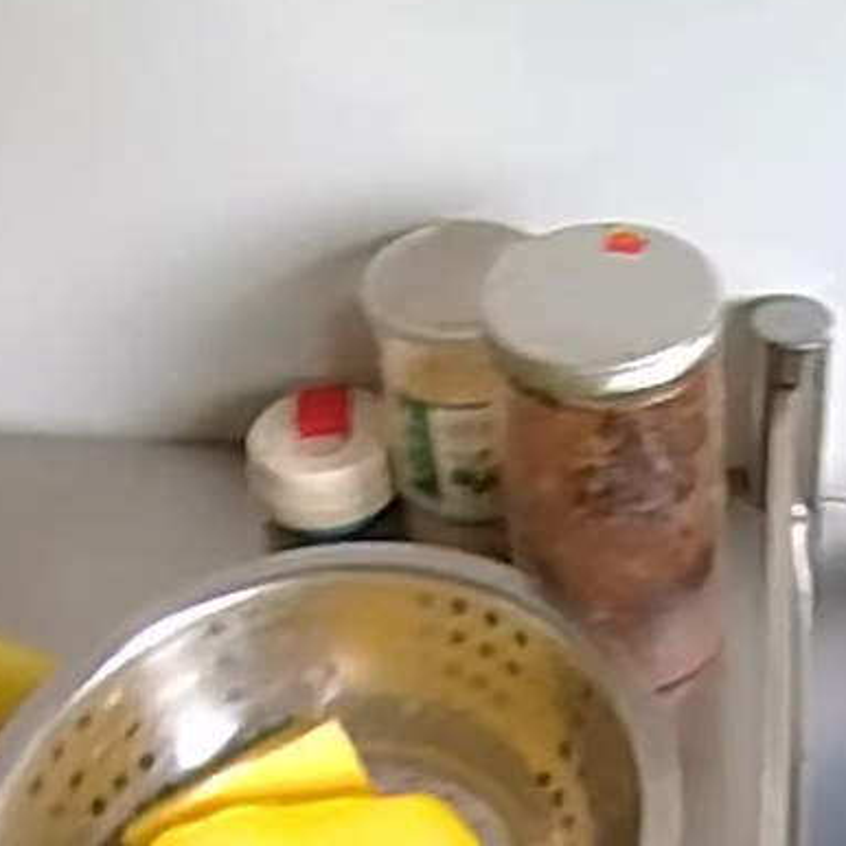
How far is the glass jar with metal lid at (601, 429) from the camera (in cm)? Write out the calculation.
Opposite edges: (636, 223), (648, 688)
Actual size ≈ 20.2 cm
Size in pixels = √((648 − 636)² + (688 − 223)²) = 465 px
Focal length ≈ 1590 px
Depth = focal length × actual size ÷ size in pixels = 1590 × 20.2 ÷ 465 = 69.1 cm
